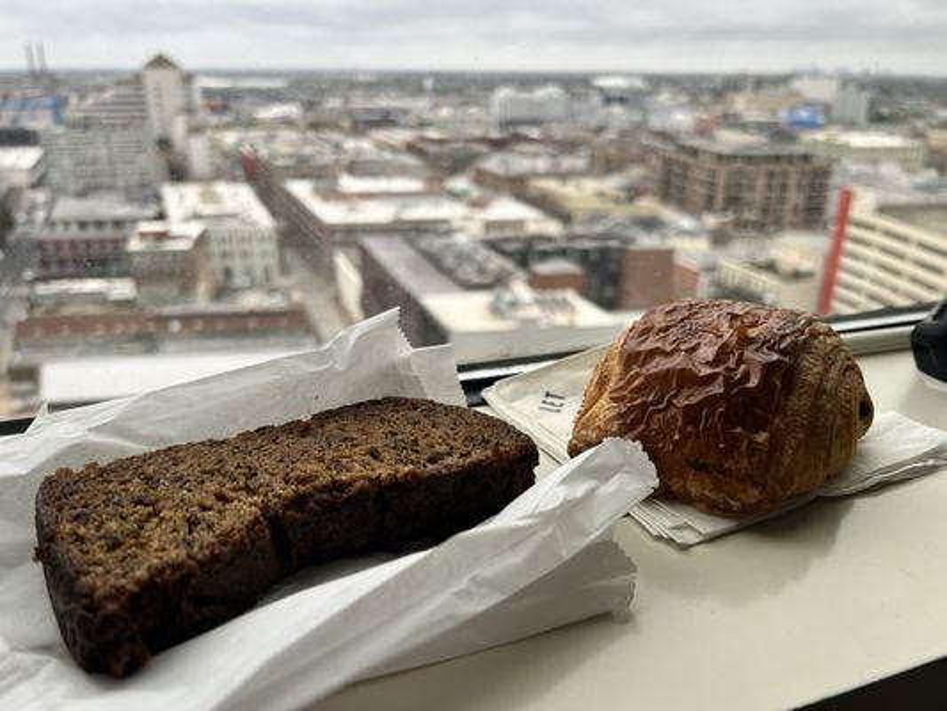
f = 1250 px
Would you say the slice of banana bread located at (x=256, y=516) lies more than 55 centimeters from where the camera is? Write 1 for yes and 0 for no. 0
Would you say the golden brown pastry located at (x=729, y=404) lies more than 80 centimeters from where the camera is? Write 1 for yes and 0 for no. 0
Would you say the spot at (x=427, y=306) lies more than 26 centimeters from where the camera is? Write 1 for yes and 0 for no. 1
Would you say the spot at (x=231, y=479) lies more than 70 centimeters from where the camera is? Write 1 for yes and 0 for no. 0
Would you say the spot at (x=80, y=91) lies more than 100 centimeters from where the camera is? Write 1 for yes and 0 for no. 0
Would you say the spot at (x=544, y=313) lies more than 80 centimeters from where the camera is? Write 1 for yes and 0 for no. 0
